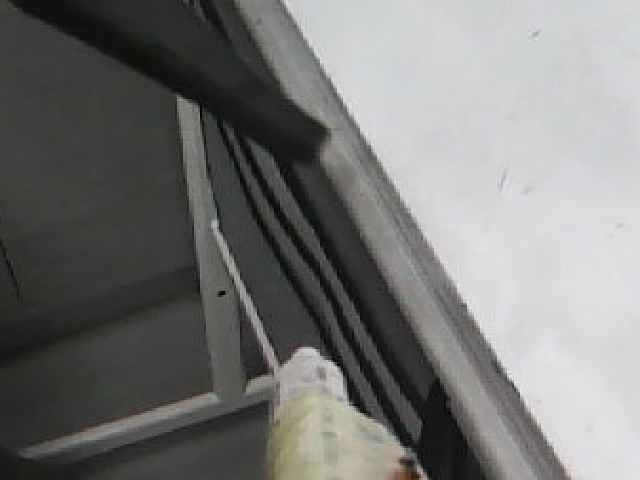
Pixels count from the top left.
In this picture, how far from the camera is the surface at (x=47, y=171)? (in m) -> About 1.143 m.
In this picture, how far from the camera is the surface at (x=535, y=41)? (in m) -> About 0.318 m.
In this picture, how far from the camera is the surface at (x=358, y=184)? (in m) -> About 0.366 m.
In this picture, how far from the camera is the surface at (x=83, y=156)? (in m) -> About 1.144 m.
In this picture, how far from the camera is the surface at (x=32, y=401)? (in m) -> About 1.311 m.
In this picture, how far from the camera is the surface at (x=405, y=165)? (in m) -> About 0.353 m.
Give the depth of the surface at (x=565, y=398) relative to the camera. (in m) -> About 0.284 m.
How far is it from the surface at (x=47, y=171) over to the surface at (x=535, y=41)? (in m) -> About 0.902 m.
